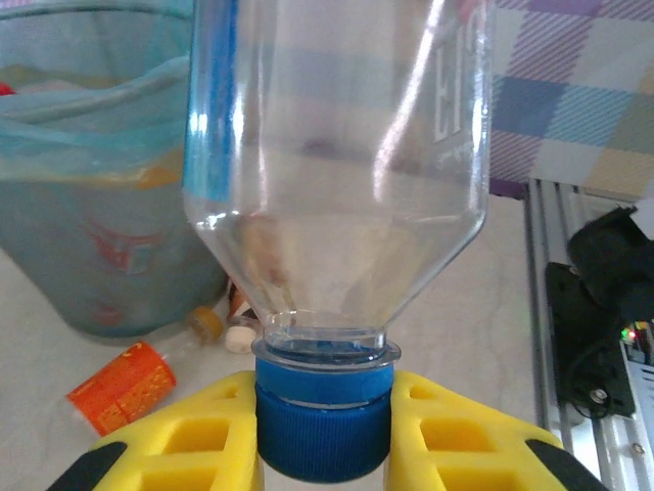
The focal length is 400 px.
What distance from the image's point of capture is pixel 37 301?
488 millimetres

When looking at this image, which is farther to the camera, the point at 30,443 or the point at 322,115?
the point at 30,443

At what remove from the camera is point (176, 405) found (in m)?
0.07

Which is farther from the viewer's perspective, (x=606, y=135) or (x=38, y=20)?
(x=606, y=135)

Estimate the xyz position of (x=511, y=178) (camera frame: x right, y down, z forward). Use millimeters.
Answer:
(336, -121, 705)

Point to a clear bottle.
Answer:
(337,153)

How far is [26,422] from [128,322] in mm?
126

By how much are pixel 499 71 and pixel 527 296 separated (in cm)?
34.2

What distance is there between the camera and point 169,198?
0.35 m

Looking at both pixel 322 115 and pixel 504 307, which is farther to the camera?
pixel 504 307

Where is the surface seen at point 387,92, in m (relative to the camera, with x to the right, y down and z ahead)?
(0.012, -0.027, 0.069)

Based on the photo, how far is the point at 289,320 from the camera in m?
0.08

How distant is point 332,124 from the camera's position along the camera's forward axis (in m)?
0.07

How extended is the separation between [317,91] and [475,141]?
0.03 meters

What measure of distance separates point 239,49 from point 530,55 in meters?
0.65

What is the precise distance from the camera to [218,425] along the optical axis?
0.230 ft

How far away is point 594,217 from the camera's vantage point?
61.8 centimetres

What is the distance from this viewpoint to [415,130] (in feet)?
0.23
